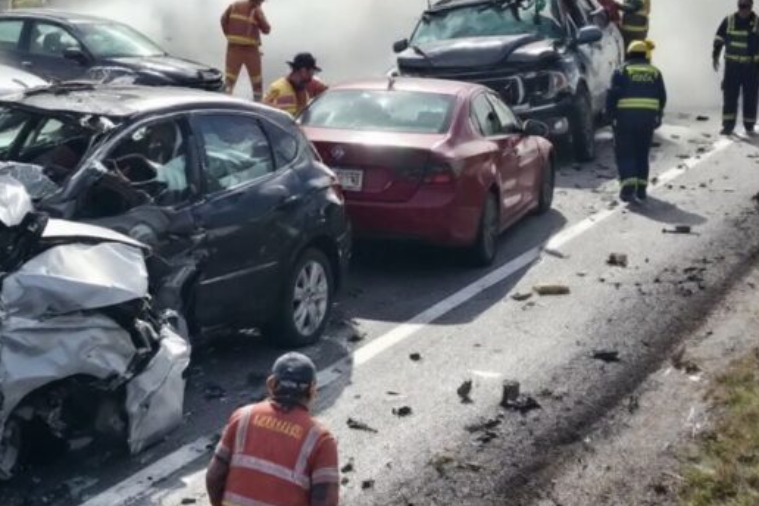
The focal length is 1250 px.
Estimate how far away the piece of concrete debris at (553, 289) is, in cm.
898.4
